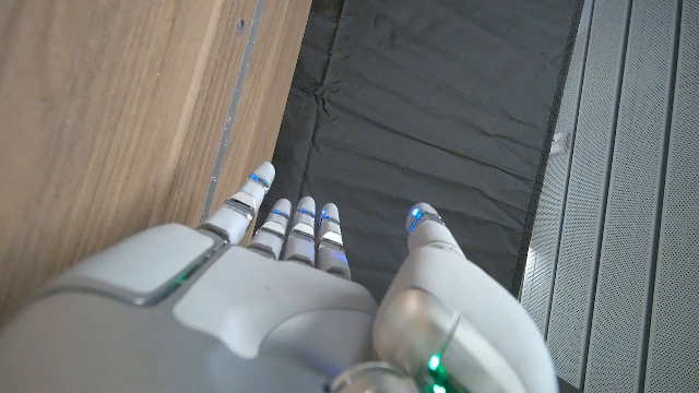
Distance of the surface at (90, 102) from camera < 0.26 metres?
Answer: Yes.
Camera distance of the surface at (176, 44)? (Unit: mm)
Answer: 159 millimetres.
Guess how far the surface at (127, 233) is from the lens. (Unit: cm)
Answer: 15.5 centimetres.
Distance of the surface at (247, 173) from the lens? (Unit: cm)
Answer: 37.4 centimetres.
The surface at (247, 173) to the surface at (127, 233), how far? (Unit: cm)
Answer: 22.7 centimetres.
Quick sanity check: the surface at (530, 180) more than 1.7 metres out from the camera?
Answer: No.
